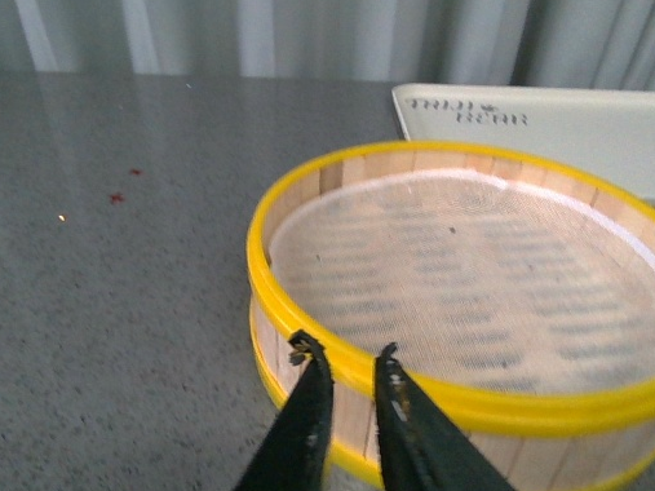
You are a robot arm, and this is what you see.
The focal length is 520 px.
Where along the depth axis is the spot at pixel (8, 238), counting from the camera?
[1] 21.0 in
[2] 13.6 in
2
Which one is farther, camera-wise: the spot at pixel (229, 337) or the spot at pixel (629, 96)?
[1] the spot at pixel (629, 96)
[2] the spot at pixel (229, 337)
1
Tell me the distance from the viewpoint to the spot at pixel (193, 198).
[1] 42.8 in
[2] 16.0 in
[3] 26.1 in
2
